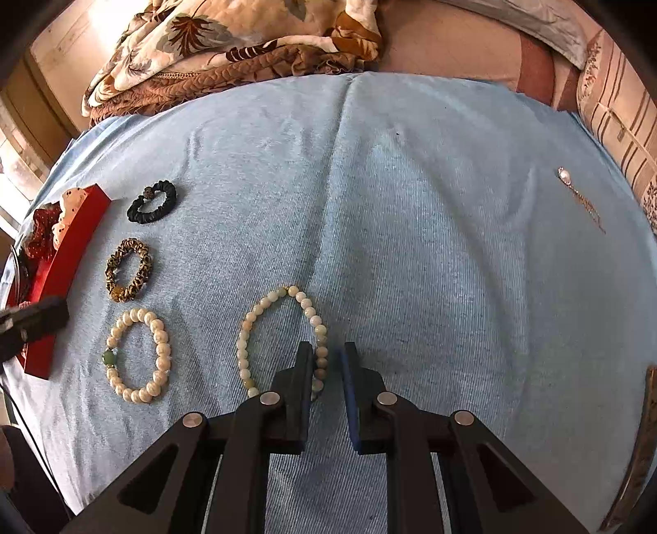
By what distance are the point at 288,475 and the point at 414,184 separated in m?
0.198

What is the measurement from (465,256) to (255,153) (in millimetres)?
192

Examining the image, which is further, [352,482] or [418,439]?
[352,482]

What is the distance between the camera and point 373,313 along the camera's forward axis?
5.15 inches

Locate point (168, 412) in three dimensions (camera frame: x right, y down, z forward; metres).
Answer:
(-0.095, 0.078, 0.117)

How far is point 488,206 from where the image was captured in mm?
148

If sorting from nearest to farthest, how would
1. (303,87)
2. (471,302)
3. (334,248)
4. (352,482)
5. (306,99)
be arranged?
(352,482), (471,302), (334,248), (306,99), (303,87)

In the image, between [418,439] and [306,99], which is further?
[306,99]

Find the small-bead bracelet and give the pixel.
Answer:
(283, 341)

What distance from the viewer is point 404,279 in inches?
5.37

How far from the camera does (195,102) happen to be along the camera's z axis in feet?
1.006

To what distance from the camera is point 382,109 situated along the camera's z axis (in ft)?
0.699

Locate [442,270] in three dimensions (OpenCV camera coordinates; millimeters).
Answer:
(68, -7, 135)

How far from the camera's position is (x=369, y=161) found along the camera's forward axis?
17.9 cm

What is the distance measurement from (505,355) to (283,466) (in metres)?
0.130

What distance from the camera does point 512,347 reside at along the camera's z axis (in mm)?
109

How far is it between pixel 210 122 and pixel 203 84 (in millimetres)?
167

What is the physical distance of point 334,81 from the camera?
262mm
